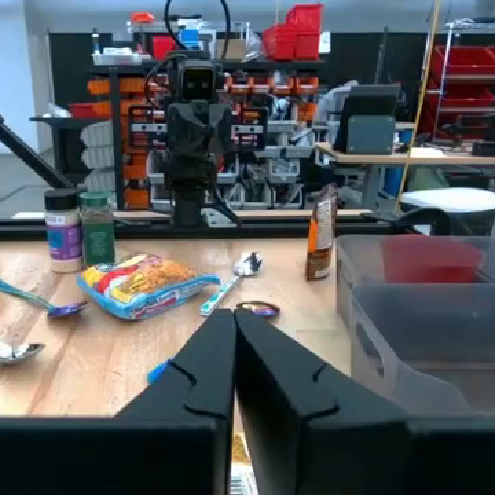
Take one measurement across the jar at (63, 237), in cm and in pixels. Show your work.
Real span ≈ 11.3 cm
Edge pixels: (59, 190), (67, 271)
Span in the image = √((67 − 59)² + (271 − 190)²) = 81 px
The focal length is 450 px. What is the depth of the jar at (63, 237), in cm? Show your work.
Distance from the camera = focal length × real span / span in the image = 450 × 11.3 / 81 = 62.8 cm
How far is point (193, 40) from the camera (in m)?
2.227
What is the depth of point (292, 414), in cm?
6.2
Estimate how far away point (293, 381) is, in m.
0.067
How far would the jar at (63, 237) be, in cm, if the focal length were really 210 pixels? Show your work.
Distance from the camera = focal length × real span / span in the image = 210 × 11.3 / 81 = 29.3 cm
